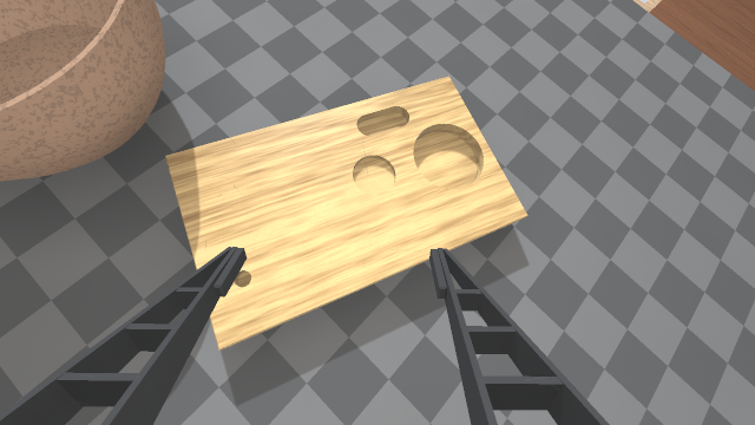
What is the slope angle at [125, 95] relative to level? 79°
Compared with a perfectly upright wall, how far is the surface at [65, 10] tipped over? 39°
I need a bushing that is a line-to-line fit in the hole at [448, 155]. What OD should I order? 1.5 in
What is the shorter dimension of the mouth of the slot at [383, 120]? 0.5 in
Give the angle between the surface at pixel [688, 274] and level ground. 0°
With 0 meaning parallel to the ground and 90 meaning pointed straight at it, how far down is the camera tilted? 71°
